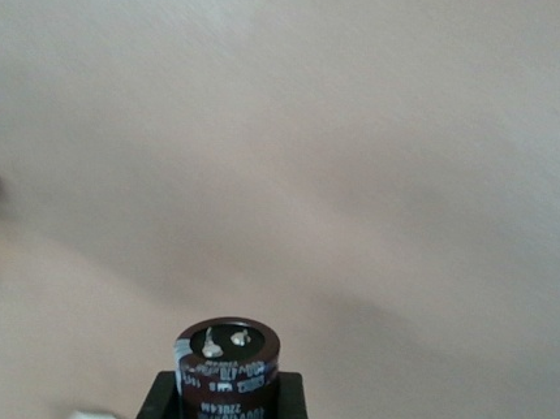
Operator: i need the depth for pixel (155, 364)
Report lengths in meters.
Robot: It's 0.249 meters away.
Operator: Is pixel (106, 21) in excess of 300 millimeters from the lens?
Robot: no
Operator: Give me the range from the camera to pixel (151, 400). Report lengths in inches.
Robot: Estimated at 5.4 inches.
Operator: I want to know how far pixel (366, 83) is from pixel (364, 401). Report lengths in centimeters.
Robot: I get 14.6 centimeters.
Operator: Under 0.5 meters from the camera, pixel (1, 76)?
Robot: yes
